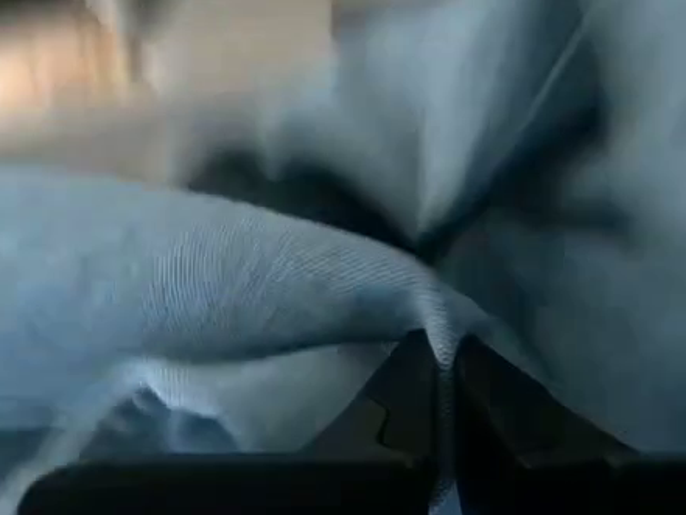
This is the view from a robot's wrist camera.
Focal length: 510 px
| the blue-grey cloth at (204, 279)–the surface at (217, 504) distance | 0.086 m. |
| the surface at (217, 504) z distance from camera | 0.035 m. |
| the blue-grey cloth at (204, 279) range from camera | 0.117 m. |
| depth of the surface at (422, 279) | 0.107 m. |
